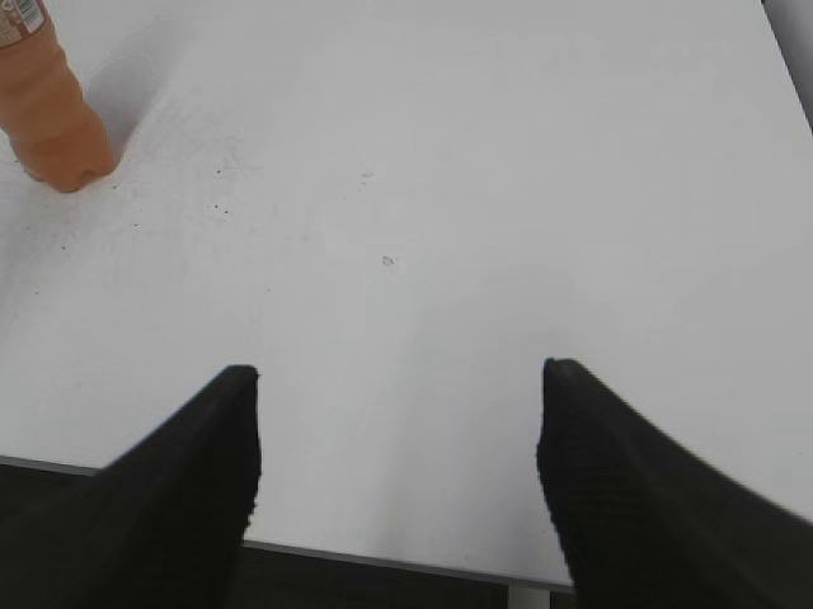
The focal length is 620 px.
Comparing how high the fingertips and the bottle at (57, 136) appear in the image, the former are lower.
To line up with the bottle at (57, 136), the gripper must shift left.
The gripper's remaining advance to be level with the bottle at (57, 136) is 33 cm.
